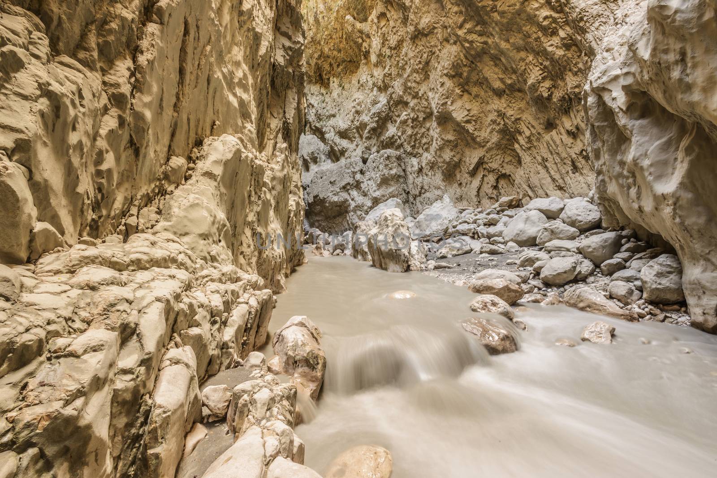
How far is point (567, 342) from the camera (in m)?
3.568
